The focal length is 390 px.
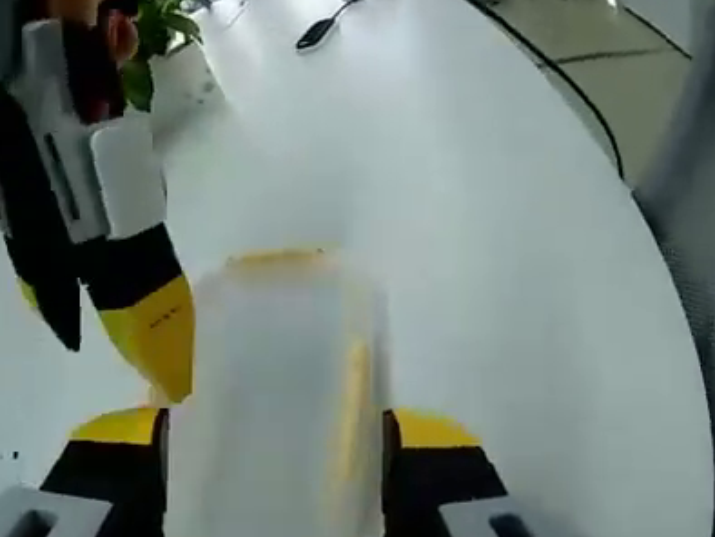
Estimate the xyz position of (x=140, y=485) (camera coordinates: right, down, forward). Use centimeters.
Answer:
(-4.3, 4.9, 6.4)

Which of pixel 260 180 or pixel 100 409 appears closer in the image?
pixel 100 409

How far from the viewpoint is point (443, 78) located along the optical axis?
0.41m

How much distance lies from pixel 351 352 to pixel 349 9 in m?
0.72

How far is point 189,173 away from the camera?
1.493ft

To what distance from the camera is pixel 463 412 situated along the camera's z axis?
208 millimetres

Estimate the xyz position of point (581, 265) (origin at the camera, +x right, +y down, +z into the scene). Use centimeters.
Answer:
(15.6, 0.2, 23.2)

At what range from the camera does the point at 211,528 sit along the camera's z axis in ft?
0.64

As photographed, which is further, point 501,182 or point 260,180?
point 260,180

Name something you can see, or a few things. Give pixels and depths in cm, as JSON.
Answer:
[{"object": "potted plant", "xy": [166, 13], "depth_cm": 46.6}, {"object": "white table", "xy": [483, 202], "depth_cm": 29.0}]

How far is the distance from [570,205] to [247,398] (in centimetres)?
27.5

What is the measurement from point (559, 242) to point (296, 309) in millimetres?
200

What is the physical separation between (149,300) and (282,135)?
384mm

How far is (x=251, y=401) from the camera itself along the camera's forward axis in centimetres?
24.8

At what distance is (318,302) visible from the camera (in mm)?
282

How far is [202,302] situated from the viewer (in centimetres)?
31.5

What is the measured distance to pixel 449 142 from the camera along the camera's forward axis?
1.112ft

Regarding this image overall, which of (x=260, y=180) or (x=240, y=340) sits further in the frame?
(x=260, y=180)
